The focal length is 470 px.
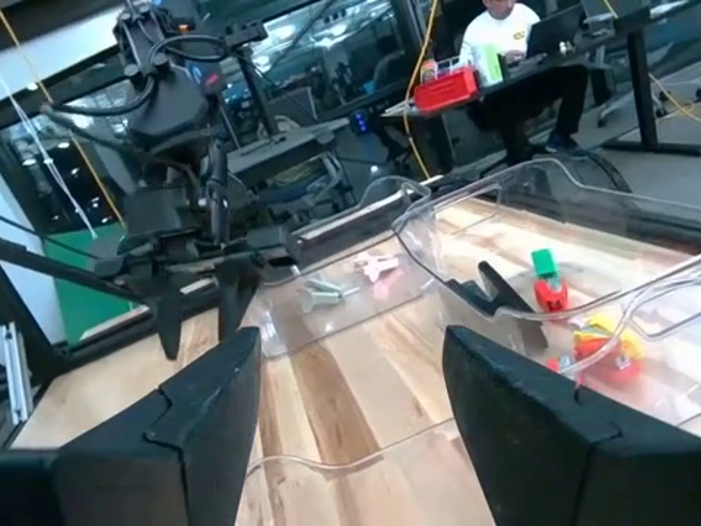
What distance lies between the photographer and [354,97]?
377.0 centimetres

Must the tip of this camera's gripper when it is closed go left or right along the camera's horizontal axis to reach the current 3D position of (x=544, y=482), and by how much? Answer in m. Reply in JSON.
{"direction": "right", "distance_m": 0.026}

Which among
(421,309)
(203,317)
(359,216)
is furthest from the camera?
(359,216)

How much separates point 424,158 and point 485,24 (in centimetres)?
81.2

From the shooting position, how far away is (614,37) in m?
2.585

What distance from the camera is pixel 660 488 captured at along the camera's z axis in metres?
0.051

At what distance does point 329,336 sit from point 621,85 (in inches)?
156.00

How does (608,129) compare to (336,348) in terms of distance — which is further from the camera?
(608,129)

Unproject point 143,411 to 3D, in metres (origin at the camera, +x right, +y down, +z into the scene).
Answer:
(-0.029, 0.021, 0.065)

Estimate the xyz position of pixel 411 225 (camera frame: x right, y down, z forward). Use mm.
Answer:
(61, -38, 494)

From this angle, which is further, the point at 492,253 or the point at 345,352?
the point at 492,253

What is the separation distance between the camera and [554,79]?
9.257ft

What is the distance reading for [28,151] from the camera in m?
3.284

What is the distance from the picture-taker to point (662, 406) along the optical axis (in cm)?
29.7

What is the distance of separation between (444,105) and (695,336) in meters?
2.267

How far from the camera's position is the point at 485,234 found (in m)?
0.629

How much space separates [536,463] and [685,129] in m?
3.602

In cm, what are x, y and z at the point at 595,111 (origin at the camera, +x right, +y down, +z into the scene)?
(190.1, -118.1, 383.5)

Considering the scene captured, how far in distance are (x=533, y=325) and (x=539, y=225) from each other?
254mm

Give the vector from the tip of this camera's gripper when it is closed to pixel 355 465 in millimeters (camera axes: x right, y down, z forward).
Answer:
(1, 125, 226)

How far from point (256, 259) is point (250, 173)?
3.467 feet

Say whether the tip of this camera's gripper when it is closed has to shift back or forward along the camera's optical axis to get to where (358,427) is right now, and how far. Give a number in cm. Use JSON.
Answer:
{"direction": "forward", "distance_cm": 26.2}

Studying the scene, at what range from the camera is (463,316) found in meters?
0.445

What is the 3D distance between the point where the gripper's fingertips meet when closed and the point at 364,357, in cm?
36.0

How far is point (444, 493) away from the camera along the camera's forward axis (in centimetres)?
29.1

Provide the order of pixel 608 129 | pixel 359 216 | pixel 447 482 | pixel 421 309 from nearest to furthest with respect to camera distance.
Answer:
pixel 447 482 < pixel 421 309 < pixel 359 216 < pixel 608 129
